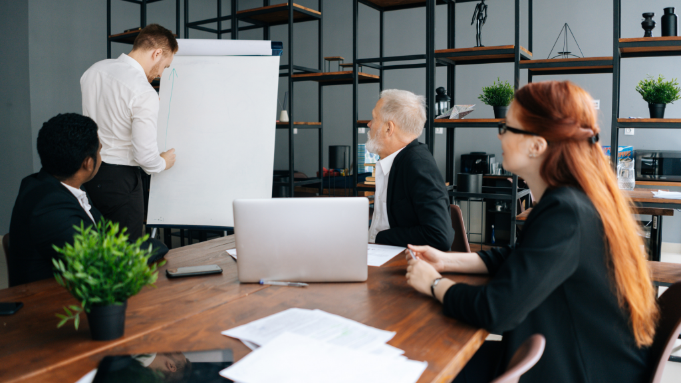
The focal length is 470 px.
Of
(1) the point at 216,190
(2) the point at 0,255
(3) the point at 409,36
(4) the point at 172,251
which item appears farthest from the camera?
(3) the point at 409,36

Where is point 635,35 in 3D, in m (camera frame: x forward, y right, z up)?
(5.39, 3.40, 1.80)

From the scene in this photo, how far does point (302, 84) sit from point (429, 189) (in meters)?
6.30

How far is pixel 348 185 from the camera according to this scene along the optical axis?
6.26 m

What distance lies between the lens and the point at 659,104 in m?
3.12

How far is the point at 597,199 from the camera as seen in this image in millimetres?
1049

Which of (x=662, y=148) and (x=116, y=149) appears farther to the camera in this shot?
(x=662, y=148)

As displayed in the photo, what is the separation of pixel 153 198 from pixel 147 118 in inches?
20.5

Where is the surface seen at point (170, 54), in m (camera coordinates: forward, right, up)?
(2.48, -0.90, 0.72)

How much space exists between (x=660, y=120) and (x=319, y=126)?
8.38ft

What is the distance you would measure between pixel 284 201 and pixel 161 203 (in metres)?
1.60

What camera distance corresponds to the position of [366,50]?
284 inches

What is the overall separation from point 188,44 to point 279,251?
1.92m

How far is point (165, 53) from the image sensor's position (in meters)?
2.45

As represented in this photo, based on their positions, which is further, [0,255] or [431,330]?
[0,255]

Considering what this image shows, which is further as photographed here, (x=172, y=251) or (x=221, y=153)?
(x=221, y=153)

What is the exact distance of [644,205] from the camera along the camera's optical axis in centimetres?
308

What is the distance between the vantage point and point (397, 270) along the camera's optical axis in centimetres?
147

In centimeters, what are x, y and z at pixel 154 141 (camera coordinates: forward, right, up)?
(234, -93, 25)

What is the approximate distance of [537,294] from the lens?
1.00 meters

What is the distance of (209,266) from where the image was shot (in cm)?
147

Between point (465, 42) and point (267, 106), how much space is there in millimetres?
4679

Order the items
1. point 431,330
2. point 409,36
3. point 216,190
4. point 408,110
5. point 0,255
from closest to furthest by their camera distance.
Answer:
point 431,330, point 408,110, point 216,190, point 0,255, point 409,36
